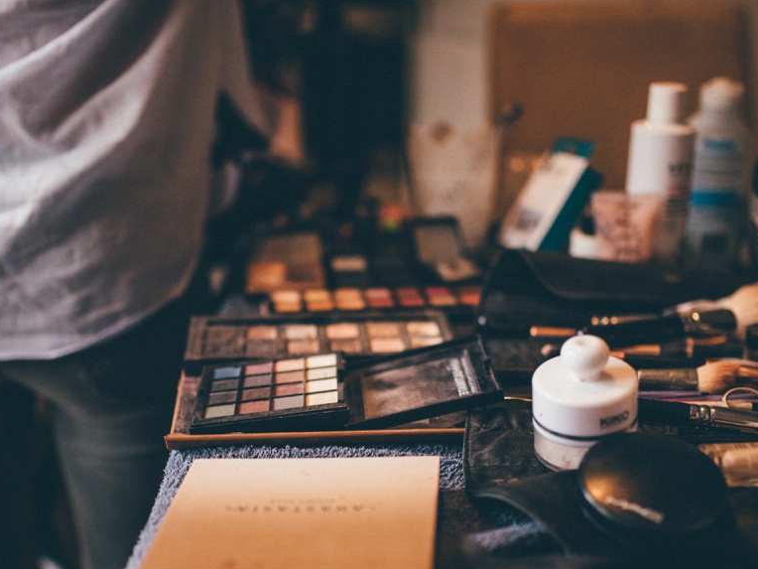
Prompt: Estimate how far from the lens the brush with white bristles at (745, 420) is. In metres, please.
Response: Around 0.777 m

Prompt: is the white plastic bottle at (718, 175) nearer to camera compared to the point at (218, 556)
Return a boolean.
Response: False

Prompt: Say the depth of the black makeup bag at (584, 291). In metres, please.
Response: Around 0.944 m

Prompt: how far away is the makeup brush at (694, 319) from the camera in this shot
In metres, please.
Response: Around 0.897 m

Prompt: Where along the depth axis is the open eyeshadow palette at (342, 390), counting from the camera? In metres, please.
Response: Around 0.826 m

